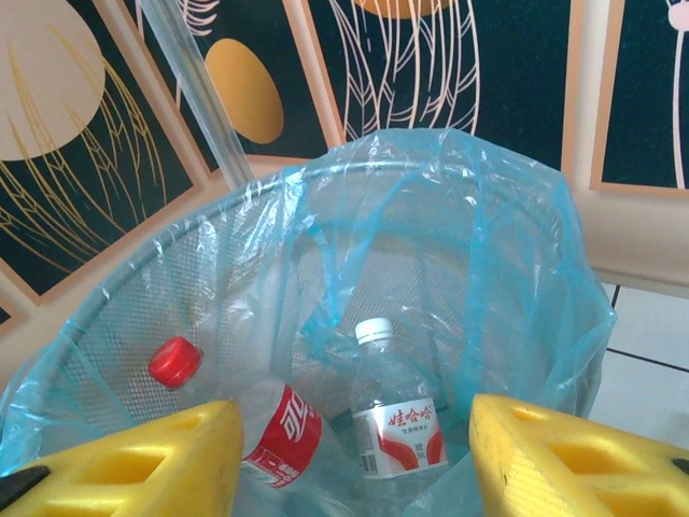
Please provide the x, y, z coordinates, in centimeters, of the white-capped bottle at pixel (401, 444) in a frame centered at the closed fingertips of the gripper and aligned with the camera (x right, y down, z forward).
Answer: (3.9, 9.8, 21.6)
